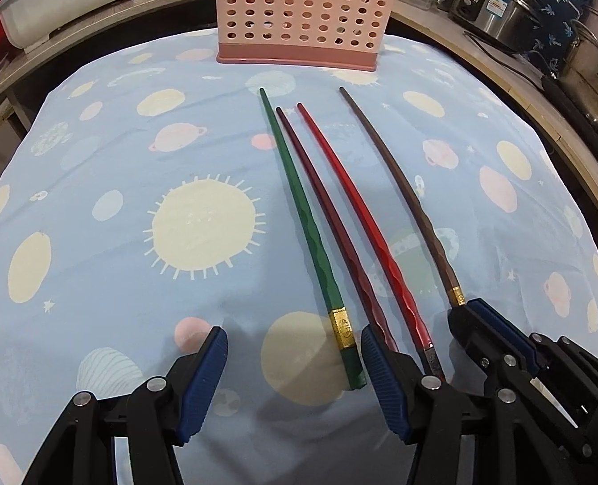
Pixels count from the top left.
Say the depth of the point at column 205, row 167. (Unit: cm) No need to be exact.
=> Roughly 17 cm from the viewpoint.
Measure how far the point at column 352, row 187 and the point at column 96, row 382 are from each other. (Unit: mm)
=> My estimate is 187 mm.
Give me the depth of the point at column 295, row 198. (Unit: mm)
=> 162 mm from the camera.
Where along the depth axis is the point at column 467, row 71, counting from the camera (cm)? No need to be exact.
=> Depth: 36 cm.
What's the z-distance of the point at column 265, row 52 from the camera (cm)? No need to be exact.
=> About 25 cm.
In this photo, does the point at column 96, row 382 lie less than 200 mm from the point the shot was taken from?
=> Yes.
